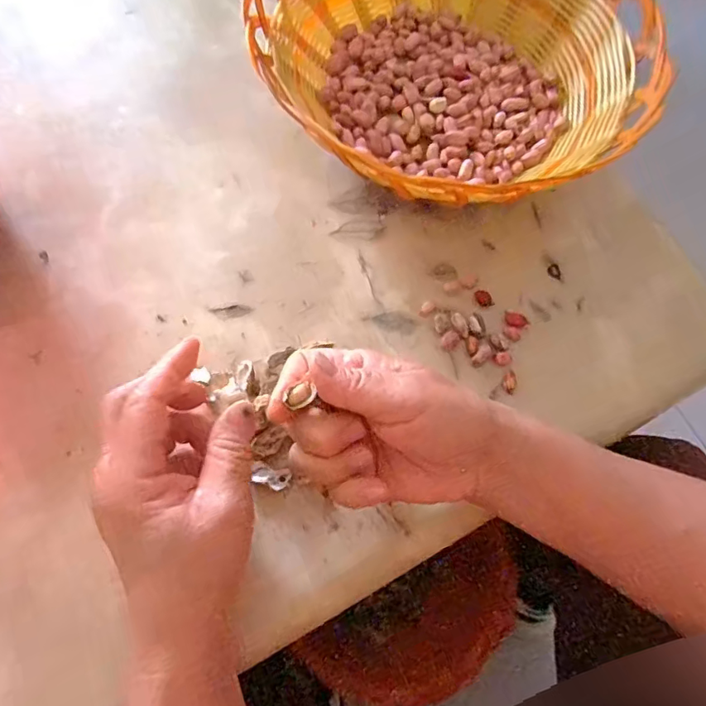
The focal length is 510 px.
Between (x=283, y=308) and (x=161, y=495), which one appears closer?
(x=161, y=495)

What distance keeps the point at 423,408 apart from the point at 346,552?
0.362 feet

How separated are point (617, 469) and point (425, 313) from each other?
0.462 feet

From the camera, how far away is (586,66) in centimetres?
34.9

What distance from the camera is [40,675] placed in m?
0.263

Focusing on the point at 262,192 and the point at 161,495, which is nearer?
the point at 161,495

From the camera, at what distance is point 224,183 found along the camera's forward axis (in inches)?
14.04

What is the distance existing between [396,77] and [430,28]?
0.056m

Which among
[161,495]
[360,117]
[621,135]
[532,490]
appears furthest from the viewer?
[360,117]

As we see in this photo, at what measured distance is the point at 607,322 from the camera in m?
0.345

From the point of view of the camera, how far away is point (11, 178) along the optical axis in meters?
0.345

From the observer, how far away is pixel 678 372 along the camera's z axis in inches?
13.47

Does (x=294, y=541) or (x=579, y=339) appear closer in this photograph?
(x=294, y=541)

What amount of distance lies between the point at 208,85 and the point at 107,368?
9.05 inches

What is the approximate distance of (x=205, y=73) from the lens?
0.381 meters

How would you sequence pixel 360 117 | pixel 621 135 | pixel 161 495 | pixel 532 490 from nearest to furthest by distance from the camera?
pixel 161 495
pixel 532 490
pixel 621 135
pixel 360 117

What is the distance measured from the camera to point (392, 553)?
0.297 meters

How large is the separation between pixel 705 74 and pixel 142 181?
1719 mm

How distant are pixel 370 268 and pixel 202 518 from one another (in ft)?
0.650

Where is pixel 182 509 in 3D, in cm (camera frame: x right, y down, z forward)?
(-7.1, 6.5, 21.4)

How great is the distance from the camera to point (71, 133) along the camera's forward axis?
36.4 cm

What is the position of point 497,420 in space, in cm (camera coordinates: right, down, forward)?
(6.9, 3.2, 24.6)

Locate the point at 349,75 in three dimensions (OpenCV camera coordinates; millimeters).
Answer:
(-2, -204, 359)
